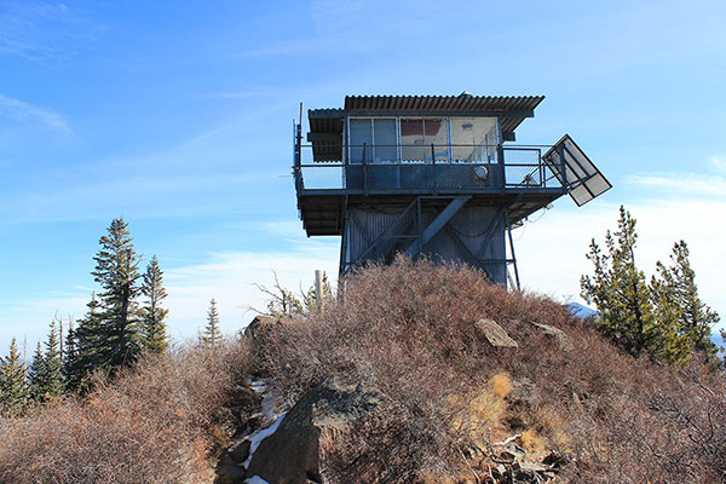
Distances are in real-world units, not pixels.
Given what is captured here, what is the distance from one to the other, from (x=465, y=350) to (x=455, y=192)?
707cm

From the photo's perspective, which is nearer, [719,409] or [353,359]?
[719,409]

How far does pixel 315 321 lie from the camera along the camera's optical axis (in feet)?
30.1

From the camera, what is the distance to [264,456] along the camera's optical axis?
22.3ft

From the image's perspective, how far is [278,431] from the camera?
22.6 ft

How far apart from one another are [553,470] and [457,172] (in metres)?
11.0

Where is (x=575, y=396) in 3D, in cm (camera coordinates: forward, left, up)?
(864, -393, -286)

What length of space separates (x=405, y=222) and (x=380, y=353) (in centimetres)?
917

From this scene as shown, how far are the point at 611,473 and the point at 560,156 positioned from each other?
1271 cm

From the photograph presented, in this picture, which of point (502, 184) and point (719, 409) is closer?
point (719, 409)

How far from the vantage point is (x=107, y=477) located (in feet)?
19.5

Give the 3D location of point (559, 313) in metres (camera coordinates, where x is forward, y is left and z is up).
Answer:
(12.69, -5.35, -1.96)

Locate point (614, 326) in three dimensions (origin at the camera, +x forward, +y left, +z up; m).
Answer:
(13.15, -7.08, -2.37)

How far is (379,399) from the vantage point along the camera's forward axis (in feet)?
20.9

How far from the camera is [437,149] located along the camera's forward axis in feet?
54.1

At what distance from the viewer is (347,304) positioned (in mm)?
9820

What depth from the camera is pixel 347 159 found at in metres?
15.8

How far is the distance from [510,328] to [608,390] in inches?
94.8

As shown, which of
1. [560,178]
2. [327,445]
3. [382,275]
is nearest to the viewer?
[327,445]

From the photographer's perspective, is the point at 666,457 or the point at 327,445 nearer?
the point at 666,457

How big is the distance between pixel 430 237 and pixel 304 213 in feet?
16.2

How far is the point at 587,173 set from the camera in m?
15.3

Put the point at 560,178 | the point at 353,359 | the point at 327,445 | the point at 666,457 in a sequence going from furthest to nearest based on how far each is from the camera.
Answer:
the point at 560,178 → the point at 353,359 → the point at 327,445 → the point at 666,457
